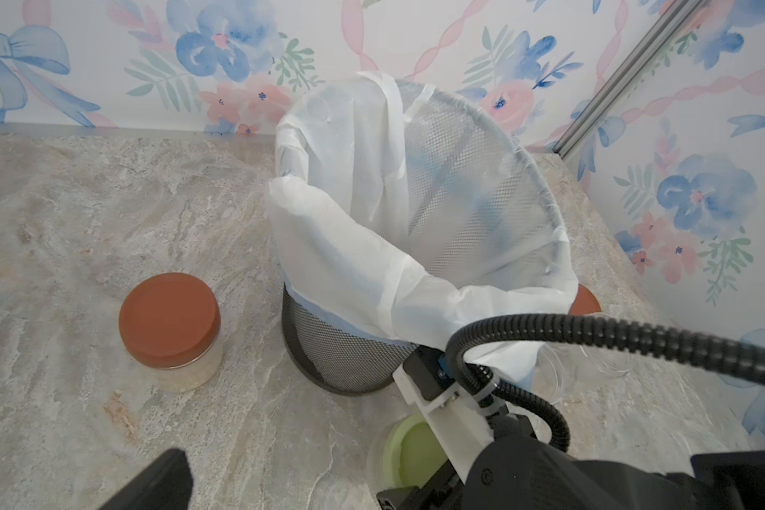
**Measure the rust-red-lidded jar for me, longest side. A rough figure will do.**
12 centimeters

